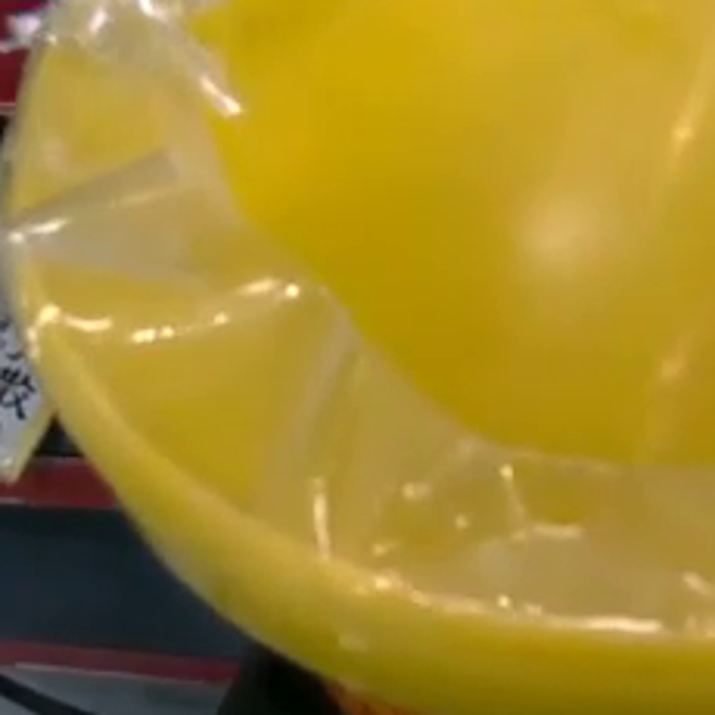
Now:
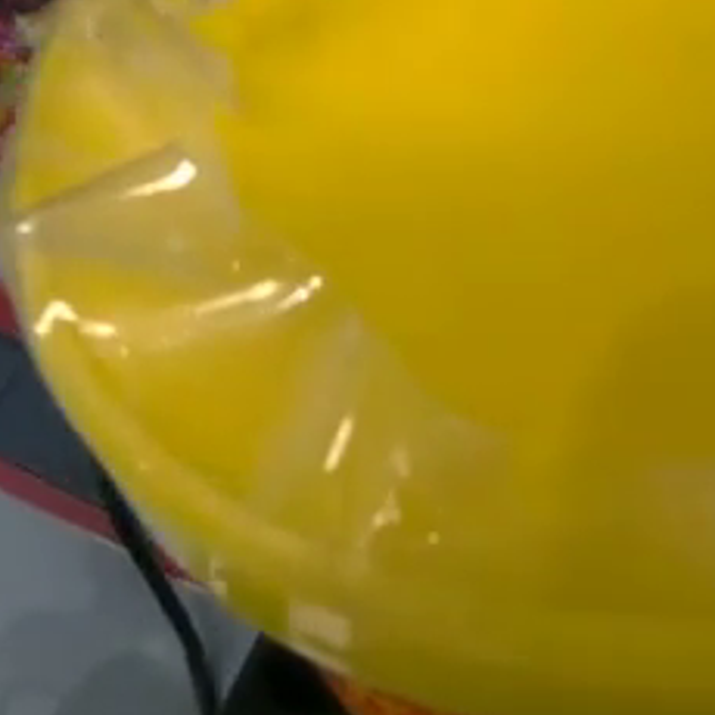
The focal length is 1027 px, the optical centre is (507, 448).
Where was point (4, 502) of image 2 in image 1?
out of view
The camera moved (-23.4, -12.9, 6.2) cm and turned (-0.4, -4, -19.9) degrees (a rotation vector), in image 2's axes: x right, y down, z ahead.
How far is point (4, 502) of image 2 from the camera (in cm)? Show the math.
Same point in image 1: out of view, so can't triangulate
Depth by eye ≈ 120.2 cm
